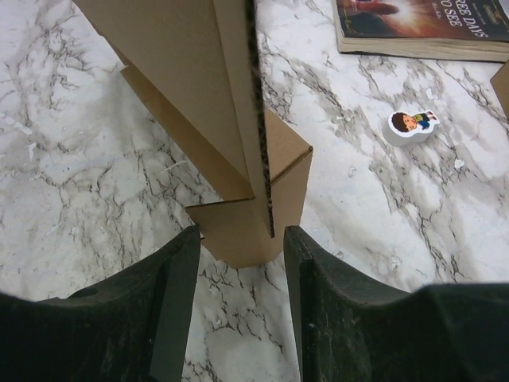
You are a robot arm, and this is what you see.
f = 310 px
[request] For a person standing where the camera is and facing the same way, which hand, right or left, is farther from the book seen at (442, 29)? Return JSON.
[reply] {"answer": "left"}
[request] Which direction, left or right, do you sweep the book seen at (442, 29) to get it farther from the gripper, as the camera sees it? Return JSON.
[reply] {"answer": "right"}
